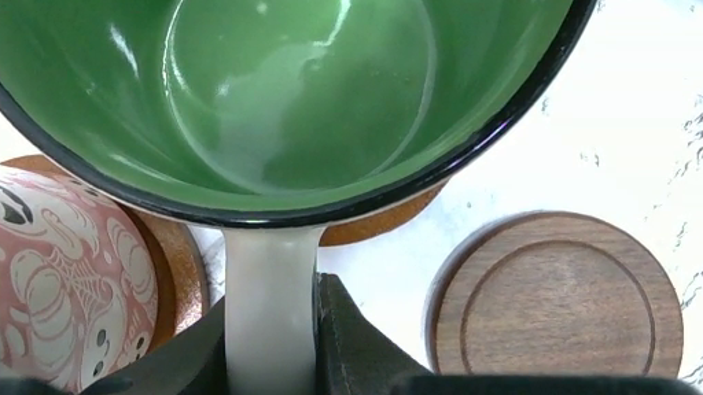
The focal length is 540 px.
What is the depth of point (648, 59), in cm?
19.3
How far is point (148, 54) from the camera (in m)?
0.16
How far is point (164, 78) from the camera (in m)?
0.16
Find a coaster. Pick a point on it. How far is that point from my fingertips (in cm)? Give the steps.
Where the fingertips would meet: pixel (287, 285), depth ≈ 14.9 cm
Coaster: pixel (554, 292), depth ≈ 19.1 cm
Forward = object depth - fingertip depth = 19.1 - 14.9 = 4.2 cm
Right of the fingertips ≈ 9.3 cm
Down from the fingertips ≈ 0.8 cm
Total distance = √(forward² + right² + down²) = √(4.2² + 9.3² + 0.8²) = 10.2 cm
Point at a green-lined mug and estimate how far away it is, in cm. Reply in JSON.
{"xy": [261, 61], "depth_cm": 16.5}
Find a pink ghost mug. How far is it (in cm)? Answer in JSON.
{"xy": [11, 273], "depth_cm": 10.4}
